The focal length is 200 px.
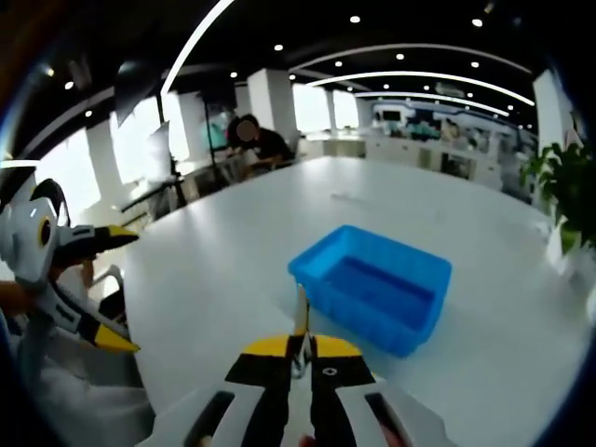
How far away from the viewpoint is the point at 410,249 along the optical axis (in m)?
0.224

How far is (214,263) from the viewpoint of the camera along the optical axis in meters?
0.334

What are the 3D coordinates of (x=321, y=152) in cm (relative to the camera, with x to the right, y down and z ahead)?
(33.5, -136.6, 294.0)

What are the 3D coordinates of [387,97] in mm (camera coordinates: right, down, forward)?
(2395, -3866, 4029)

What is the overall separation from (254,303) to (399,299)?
7.43 inches

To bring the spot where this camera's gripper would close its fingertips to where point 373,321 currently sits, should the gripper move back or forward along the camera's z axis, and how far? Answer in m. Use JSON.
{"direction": "forward", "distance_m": 0.038}

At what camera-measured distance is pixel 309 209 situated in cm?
48.7

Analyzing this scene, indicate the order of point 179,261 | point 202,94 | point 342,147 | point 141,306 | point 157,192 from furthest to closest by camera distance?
point 342,147, point 202,94, point 157,192, point 179,261, point 141,306

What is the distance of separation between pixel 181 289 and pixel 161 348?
0.382 feet

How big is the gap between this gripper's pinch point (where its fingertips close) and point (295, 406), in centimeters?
9.2

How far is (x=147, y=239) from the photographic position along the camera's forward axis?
457 mm

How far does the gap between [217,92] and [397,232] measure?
1.804 meters

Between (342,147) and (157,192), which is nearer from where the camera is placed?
(157,192)

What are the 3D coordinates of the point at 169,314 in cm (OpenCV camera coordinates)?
(-19.6, 11.4, 23.1)

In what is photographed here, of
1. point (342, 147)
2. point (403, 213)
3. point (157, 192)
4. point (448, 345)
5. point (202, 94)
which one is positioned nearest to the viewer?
point (448, 345)

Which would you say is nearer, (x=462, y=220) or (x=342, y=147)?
(x=462, y=220)

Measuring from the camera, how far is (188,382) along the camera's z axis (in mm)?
147

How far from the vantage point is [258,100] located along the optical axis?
3124 mm

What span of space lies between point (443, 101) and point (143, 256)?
19.935 feet

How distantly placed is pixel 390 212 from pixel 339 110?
224.09 inches

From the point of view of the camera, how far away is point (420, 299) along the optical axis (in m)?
0.214

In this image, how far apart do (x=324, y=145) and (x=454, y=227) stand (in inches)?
115.29

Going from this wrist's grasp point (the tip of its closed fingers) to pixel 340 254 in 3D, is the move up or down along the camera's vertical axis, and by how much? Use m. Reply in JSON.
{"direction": "up", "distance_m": 0.036}

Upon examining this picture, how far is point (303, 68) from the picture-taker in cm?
302.8

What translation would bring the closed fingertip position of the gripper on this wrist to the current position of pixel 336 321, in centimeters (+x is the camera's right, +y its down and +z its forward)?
(3.7, 3.5, 8.5)

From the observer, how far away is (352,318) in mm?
185
